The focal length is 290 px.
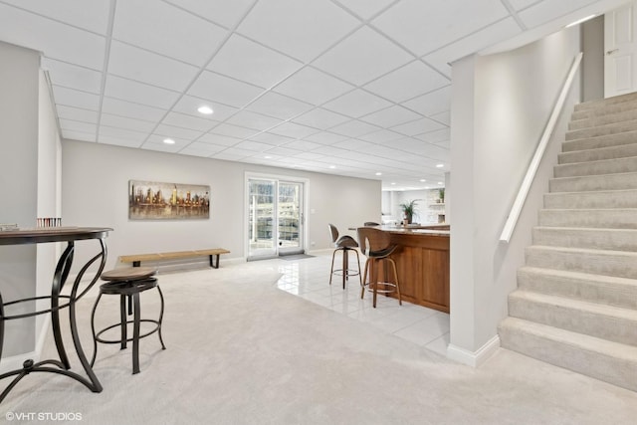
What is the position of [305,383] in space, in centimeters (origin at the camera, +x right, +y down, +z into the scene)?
(-9, 119, 200)

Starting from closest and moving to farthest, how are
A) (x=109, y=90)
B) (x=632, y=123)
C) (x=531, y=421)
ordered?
(x=531, y=421) → (x=109, y=90) → (x=632, y=123)

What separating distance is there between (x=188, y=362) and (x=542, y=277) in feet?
10.3

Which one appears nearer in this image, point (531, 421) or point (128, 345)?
point (531, 421)

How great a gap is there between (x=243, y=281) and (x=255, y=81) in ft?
11.0

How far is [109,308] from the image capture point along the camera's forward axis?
3.60m

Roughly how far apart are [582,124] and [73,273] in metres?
8.35

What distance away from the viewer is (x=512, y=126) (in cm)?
267

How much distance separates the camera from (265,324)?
9.97 ft

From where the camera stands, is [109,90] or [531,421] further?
[109,90]

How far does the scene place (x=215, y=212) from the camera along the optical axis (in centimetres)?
652

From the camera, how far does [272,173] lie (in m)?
7.46

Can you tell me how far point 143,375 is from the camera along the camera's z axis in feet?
6.86

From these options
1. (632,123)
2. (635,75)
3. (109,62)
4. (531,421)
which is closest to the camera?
(531,421)

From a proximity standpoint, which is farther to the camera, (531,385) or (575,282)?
(575,282)

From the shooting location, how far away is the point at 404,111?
3582mm

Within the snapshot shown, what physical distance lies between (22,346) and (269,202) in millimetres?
5624

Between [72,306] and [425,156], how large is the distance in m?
6.21

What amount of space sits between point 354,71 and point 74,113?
11.7ft

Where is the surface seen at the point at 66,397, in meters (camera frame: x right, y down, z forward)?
(-1.62, 1.19, 1.84)

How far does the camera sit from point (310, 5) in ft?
5.89

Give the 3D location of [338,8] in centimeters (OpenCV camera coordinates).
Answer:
(13, -129, 182)

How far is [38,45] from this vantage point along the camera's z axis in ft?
7.14
